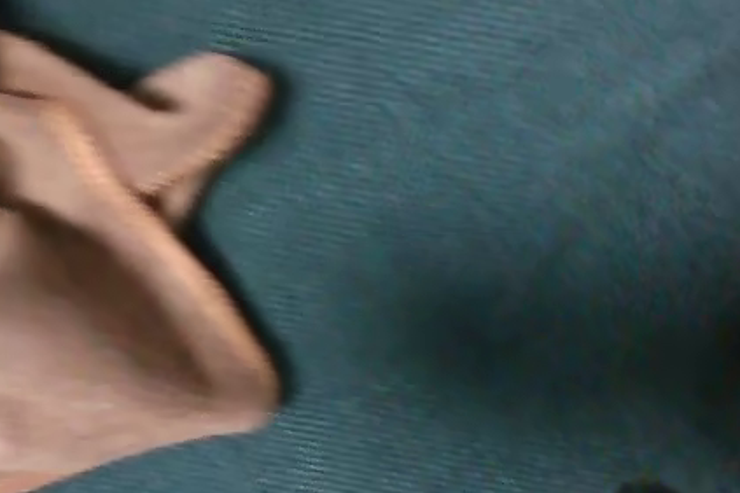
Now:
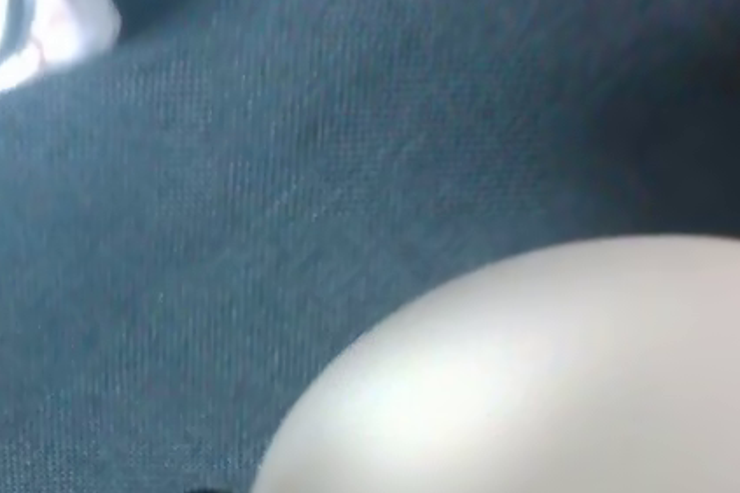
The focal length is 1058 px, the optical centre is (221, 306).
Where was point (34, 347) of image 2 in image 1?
[612, 18]
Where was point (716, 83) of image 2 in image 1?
out of view
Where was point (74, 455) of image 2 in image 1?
[614, 171]
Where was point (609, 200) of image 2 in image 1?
out of view
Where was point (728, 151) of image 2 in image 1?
out of view
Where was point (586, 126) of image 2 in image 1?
out of view
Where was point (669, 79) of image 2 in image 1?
out of view
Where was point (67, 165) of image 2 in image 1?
out of view
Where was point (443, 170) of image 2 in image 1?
out of view
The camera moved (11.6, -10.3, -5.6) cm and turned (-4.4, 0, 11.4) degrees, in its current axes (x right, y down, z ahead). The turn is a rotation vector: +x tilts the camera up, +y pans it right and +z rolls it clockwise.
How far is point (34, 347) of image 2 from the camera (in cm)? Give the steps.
In image 1: (612, 18)
Lens distortion: small
Corrected for the turn = (612, 18) rotated by (4.4, 0, -11.4) degrees = (548, -145)
Disparity in x = 548 - 34 = 514 px
Pixels from centre = 548 - 221 = 327 px
Depth = (focal length * move right - pixels from centre * move ahead) / disparity = (1058 * 11.6 - 327 * (-5.6)) / 514 = (12272.8 - (-1831.2)) / 514 = 14104 / 514 = 27.4 cm
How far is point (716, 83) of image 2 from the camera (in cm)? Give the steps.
In image 1: out of view, so can't triangulate
Depth by eye: about 24.6 cm
